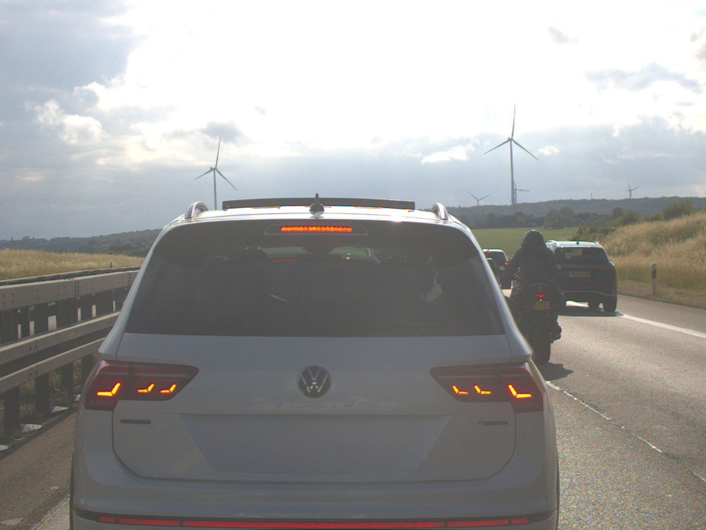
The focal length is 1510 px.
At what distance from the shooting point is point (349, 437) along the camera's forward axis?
16.8 ft

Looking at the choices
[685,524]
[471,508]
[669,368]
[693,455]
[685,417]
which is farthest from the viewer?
[669,368]

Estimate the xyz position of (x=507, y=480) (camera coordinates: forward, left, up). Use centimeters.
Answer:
(507, -52, -72)

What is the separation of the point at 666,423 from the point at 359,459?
8.29 meters

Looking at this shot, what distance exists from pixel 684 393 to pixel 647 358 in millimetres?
4918

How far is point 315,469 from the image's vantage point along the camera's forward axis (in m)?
5.21

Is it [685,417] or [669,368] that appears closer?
[685,417]

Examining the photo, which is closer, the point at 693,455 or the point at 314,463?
the point at 314,463

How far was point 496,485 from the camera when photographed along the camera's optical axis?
5070 millimetres

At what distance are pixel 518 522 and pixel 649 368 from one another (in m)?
14.0

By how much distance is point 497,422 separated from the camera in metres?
5.06

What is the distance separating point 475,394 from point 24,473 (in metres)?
5.64

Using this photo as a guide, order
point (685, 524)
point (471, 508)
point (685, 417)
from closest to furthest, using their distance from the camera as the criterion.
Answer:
point (471, 508)
point (685, 524)
point (685, 417)

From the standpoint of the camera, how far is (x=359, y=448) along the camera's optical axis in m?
5.04

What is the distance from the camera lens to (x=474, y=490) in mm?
5048

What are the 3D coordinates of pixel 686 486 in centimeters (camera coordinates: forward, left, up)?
(946, -208, -137)

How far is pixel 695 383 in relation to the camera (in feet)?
54.7

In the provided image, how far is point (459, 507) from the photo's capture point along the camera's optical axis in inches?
196

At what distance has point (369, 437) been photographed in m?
5.06

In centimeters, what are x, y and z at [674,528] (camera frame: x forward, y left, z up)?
(804, -171, -139)

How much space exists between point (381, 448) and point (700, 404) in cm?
947

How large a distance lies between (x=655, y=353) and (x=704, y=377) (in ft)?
12.9

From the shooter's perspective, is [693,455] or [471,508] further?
[693,455]
